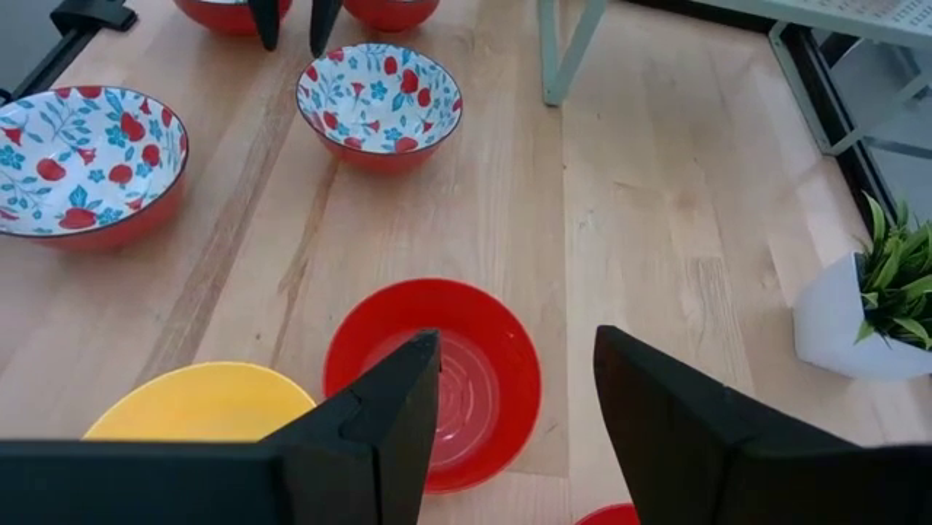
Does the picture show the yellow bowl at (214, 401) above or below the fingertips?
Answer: below
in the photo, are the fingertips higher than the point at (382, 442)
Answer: yep
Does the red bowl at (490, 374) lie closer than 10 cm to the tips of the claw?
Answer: nope
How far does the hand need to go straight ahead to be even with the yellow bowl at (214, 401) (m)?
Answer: 0.112 m
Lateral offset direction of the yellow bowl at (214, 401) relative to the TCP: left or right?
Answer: left
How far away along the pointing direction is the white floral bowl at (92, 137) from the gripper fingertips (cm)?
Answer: 23.1 cm
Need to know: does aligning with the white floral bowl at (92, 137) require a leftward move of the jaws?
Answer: yep
